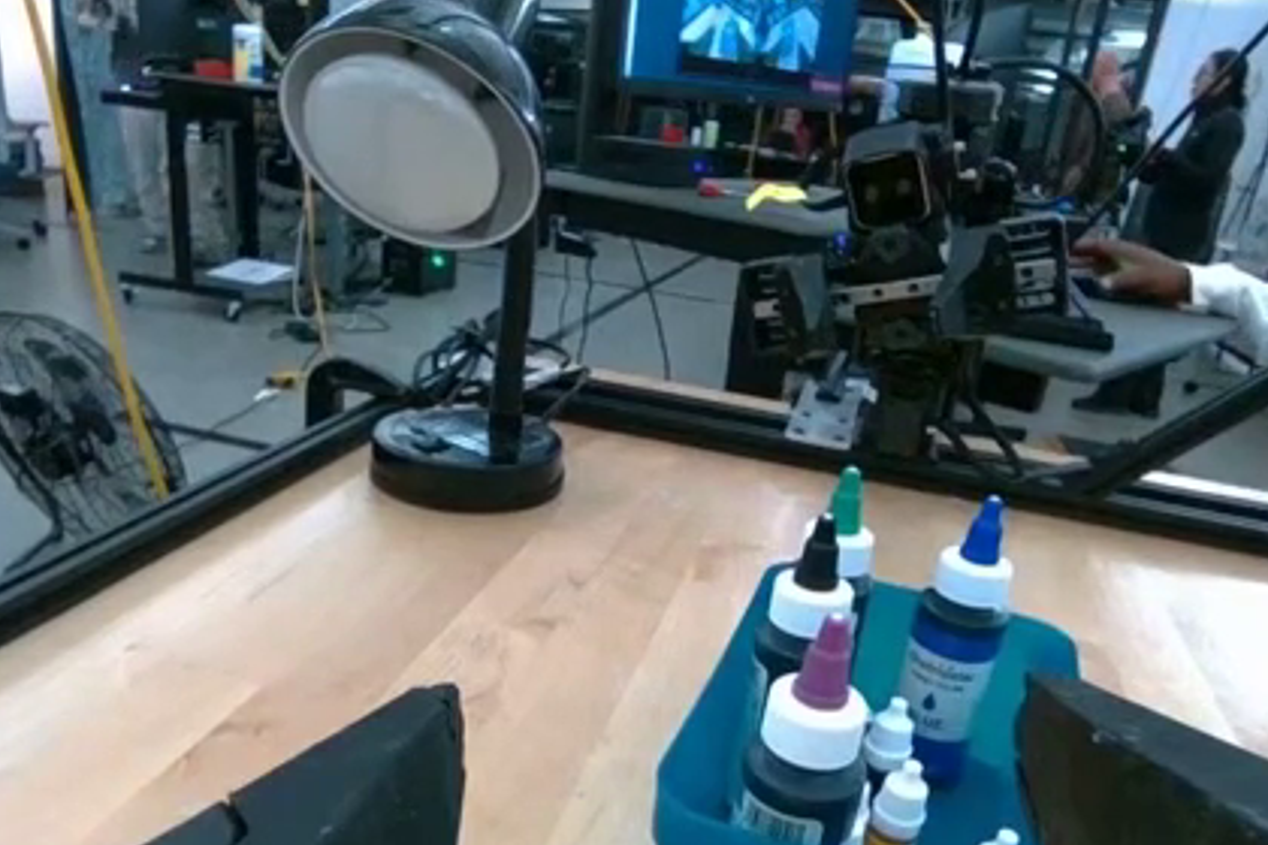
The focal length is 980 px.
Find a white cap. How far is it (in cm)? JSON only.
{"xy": [810, 734], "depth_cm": 28.1}
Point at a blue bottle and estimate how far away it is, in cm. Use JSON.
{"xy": [958, 623], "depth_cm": 36.7}
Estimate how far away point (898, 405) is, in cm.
74.1
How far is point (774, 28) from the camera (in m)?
1.334
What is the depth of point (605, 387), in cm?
83.5
